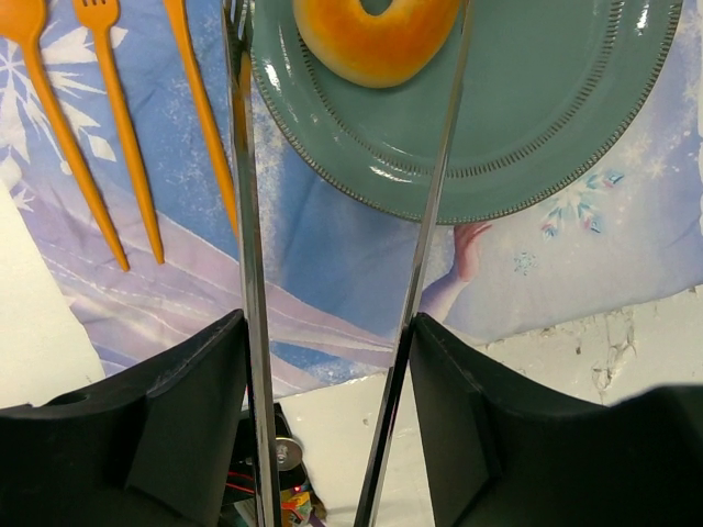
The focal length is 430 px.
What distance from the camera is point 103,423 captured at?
0.061 meters

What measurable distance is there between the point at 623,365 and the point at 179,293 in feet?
1.009

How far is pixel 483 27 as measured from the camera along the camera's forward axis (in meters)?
0.226

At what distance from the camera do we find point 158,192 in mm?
253

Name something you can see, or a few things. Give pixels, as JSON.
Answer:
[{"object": "ring donut", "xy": [374, 45]}]

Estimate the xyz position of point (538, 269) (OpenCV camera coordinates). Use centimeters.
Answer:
(12.3, 0.0, 27.5)

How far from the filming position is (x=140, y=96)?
0.773ft

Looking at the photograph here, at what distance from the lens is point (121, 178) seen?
0.817 feet

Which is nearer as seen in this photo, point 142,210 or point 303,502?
point 142,210

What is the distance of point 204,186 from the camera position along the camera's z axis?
25.3cm

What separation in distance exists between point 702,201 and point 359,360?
238 mm

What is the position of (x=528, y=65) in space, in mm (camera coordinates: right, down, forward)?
(99, -111, 231)

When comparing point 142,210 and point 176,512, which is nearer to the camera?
point 176,512

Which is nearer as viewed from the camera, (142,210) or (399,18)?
(399,18)

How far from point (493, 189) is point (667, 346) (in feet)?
0.587

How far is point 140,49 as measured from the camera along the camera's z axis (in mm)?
228

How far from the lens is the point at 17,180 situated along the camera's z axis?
0.247m

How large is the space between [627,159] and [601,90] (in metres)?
0.050
